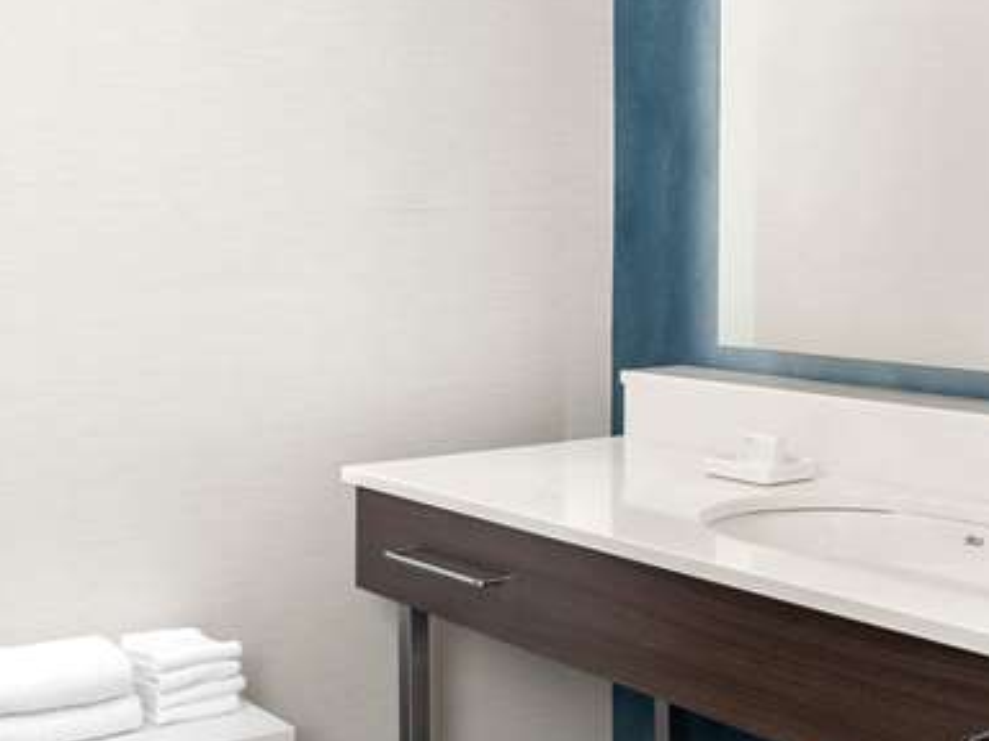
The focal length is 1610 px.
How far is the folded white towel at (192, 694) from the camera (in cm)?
221.9
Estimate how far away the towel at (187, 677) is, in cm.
221.8
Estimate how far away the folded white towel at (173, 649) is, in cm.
221.5
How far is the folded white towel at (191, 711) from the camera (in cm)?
221.9
